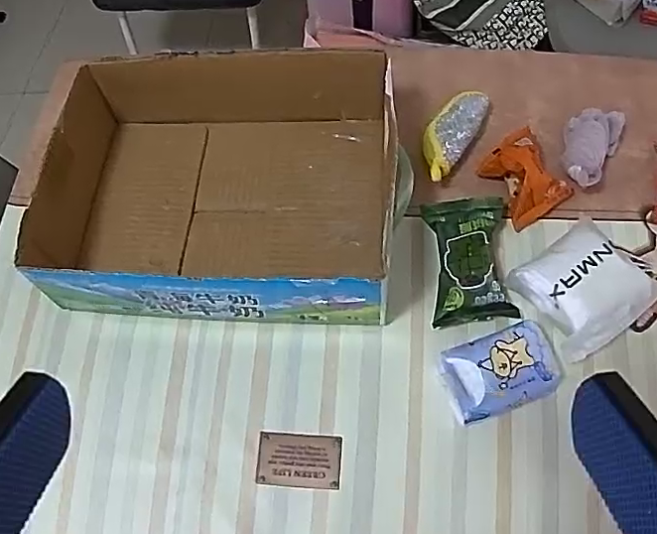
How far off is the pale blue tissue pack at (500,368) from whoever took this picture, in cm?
51.4 cm.
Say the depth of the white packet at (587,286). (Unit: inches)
20.0 in.
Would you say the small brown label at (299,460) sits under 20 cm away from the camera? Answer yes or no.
No.
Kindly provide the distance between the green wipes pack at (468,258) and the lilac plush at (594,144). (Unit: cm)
19.7 cm.
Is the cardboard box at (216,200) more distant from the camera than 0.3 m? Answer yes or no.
Yes.
